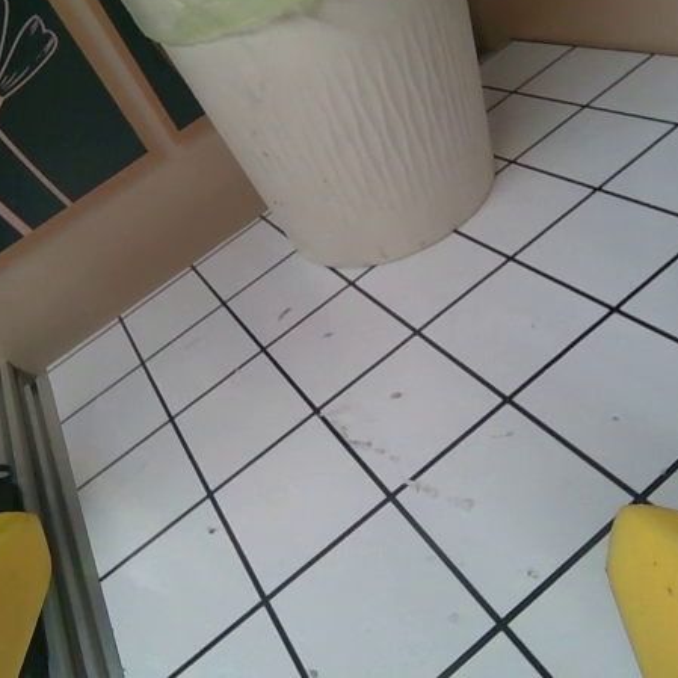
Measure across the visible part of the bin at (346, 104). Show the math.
True size ≈ 21.1 cm
Edges: (243, 167), (477, 70)
Apparent size = √((477 − 243)² + (167 − 70)²) = 253 px
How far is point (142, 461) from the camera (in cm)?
49.6
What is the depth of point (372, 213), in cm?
50.5
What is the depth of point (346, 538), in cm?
37.2
